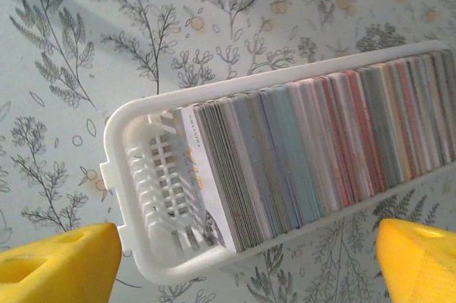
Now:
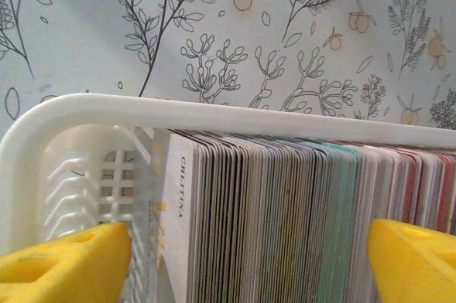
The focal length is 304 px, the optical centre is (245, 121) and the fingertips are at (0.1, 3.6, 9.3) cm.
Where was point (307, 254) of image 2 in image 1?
[275, 148]
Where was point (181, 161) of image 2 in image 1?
[189, 118]
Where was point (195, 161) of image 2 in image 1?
[195, 114]
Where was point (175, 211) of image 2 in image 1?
[196, 146]
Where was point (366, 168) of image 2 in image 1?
[293, 92]
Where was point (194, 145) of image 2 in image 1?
[193, 107]
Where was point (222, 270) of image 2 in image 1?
[229, 166]
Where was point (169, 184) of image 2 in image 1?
[188, 135]
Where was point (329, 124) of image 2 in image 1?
[267, 76]
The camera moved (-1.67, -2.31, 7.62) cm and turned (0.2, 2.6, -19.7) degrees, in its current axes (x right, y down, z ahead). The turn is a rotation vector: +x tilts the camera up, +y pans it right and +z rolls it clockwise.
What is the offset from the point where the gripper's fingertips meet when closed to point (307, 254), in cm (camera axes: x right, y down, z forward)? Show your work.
In image 1: (275, 148)
Lens distortion: small
With the camera's turn undone = (275, 148) rotated by (-0.2, -2.6, 19.7) degrees = (250, 155)
Shift in y = 155 − 254 = -99 px
Pixels from centre = 155 − 121 = 34 px
Depth = (focal length × move down − pixels from centre × move ahead) / shift = (304 × (-2.31) − 34 × 7.62) / (-99) = (-702.24 − 259.08) / (-99) = -961.32 / (-99) = 9.7 cm
Right of the camera = (x − centre x) × depth / focal length = (307 − 245) × 9.7 / 304 = 2.0 cm
Down from the camera = (y − centre y) × depth / focal length = (254 − 121) × 9.7 / 304 = 4.2 cm
From the fingertips = (right, down, depth) − fingertips = (2.0, 4.2, 9.7) − (0.1, 3.6, 9.3) = (1.9, 0.6, 0.4) cm
Between the fingers? yes
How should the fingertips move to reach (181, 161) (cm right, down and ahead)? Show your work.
In image 1: (189, 118)
Lens distortion: small
With the camera's turn undone = (189, 118) rotated by (-0.2, -2.6, 19.7) degrees = (179, 98)
Shift in y = 98 − 161 = -63 px
Pixels from centre = 98 − 121 = -23 px
Depth = (focal length × move down − pixels from centre × move ahead) / shift = (304 × (-2.31) − (-23) × 7.62) / (-63) = (-702.24 − (-175.26)) / (-63) = -526.98 / (-63) = 8.4 cm
Right of the camera = (x − centre x) × depth / focal length = (181 − 245) × 8.4 / 304 = -1.8 cm
Down from the camera = (y − centre y) × depth / focal length = (161 − 121) × 8.4 / 304 = 1.1 cm
From the fingertips = (right, down, depth) − fingertips = (-1.8, 1.1, 8.4) − (0.1, 3.6, 9.3) = (-1.9, -2.5, -0.9) cm
Between the fingers? no
